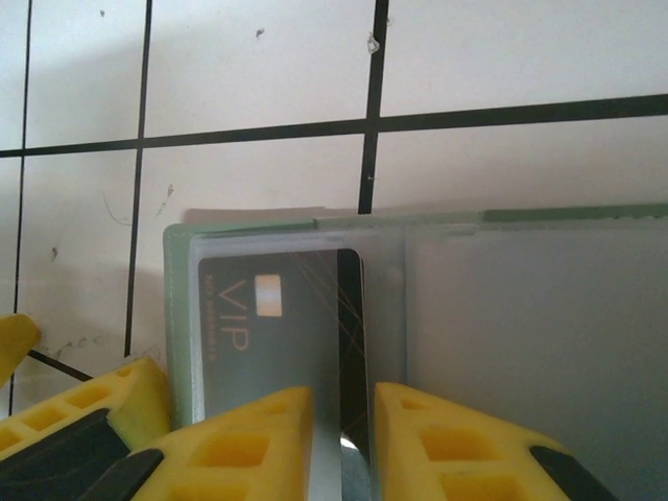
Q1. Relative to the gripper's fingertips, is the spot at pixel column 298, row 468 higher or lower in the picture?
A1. lower

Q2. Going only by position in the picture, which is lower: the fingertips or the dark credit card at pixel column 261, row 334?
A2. the fingertips

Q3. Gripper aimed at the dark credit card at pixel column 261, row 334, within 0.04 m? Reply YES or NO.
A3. YES

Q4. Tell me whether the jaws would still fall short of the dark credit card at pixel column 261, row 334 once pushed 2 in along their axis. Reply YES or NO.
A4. NO

